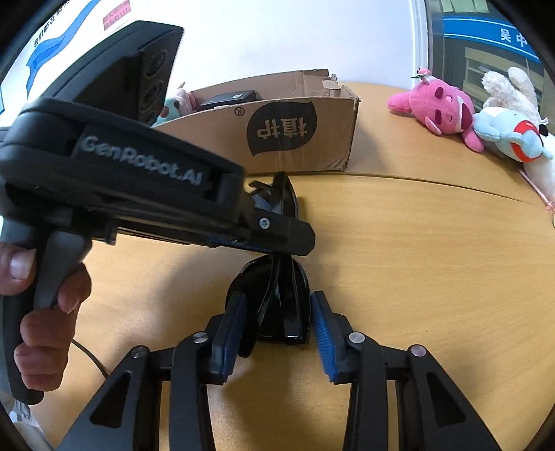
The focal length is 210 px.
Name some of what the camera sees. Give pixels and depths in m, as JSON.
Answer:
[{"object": "sunglasses", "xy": [278, 295], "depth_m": 0.123}, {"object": "black box", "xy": [229, 99], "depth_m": 0.388}]

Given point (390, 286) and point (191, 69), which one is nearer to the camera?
point (390, 286)

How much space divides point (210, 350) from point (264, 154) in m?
0.205

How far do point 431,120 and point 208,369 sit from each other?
1.532 ft

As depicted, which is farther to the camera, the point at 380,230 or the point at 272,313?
the point at 380,230

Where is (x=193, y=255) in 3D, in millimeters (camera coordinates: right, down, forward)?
(-75, 14, 178)

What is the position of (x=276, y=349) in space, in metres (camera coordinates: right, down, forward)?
(-0.001, 0.070, 0.124)

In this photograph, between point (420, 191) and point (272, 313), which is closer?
point (272, 313)

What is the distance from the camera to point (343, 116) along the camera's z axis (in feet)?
0.590

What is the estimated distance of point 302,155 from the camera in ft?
0.726

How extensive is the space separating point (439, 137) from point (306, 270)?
0.372m

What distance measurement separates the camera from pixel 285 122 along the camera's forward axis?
19.2 cm

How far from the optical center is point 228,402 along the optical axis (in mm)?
102

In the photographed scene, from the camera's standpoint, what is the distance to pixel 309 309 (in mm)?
121

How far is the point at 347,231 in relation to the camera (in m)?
0.170

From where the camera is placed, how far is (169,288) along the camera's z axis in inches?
6.23

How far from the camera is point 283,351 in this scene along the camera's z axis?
0.122 metres

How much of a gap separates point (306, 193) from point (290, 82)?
1.256ft
